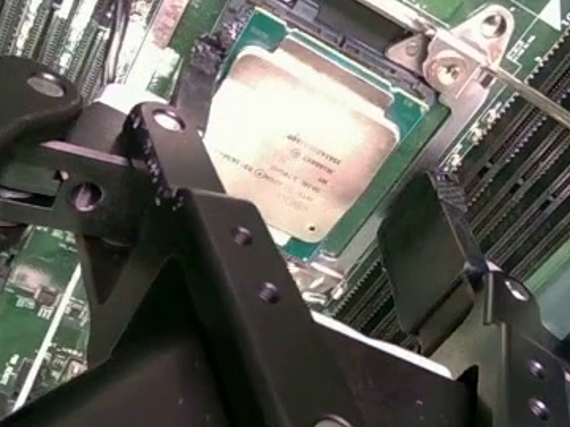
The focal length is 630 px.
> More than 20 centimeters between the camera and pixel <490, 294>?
no
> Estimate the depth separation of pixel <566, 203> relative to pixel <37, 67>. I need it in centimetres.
~5.7 centimeters
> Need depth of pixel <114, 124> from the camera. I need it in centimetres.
~11.4 centimeters
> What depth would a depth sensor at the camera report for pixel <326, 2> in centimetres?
~13.1 centimeters
